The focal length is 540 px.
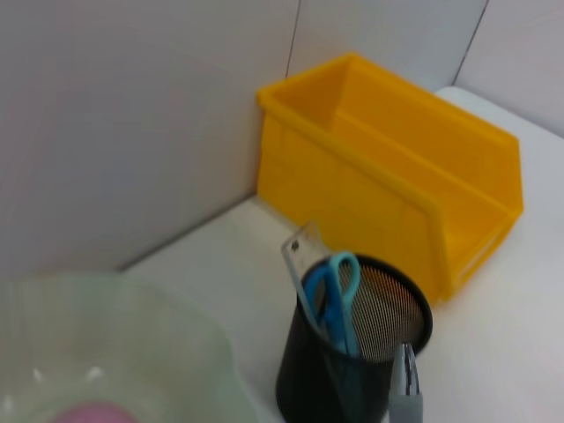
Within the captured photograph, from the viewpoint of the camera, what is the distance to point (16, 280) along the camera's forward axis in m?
0.373

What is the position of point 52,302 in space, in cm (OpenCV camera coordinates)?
(-15.1, 6.0, 36.5)

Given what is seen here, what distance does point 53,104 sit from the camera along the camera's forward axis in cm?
32.3

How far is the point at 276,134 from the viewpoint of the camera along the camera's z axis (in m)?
0.474

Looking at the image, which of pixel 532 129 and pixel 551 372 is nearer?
pixel 551 372

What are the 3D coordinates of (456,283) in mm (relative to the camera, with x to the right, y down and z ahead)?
(141, 54, 421)

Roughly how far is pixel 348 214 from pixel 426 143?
0.401 ft

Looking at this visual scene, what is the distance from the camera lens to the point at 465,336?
1.476ft

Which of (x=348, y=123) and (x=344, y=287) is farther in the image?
(x=348, y=123)

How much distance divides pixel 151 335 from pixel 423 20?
473 millimetres

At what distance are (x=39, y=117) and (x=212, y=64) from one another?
0.136m

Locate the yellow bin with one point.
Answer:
(397, 176)

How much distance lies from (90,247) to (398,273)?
0.754 ft

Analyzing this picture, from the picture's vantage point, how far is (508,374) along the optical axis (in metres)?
0.427

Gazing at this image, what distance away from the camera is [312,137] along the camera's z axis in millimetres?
442

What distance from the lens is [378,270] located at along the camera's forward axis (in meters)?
0.358

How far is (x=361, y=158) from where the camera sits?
1.364ft

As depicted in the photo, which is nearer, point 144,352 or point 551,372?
point 144,352
